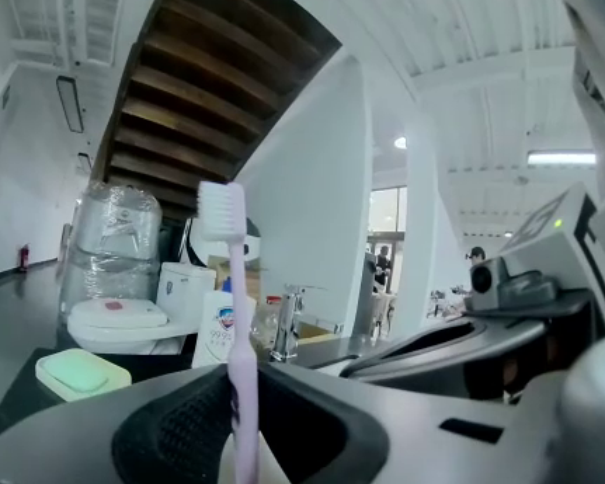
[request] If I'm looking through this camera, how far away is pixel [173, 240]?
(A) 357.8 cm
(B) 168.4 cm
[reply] B
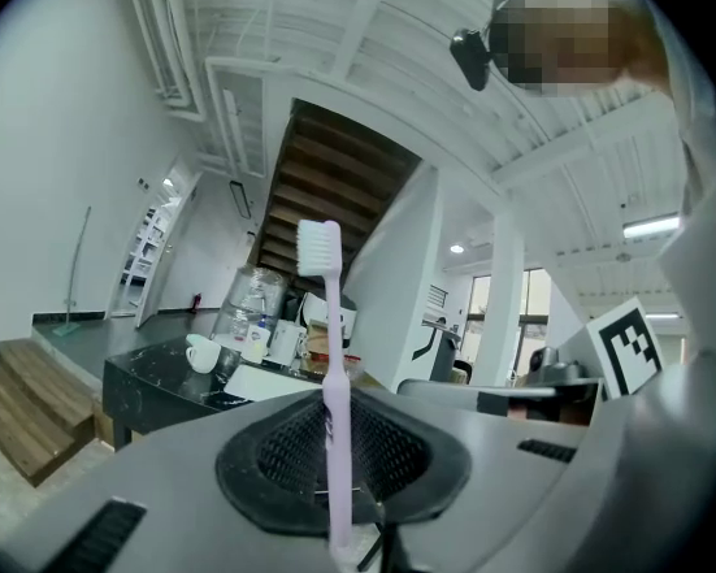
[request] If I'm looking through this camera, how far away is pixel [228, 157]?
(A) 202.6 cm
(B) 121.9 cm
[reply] A
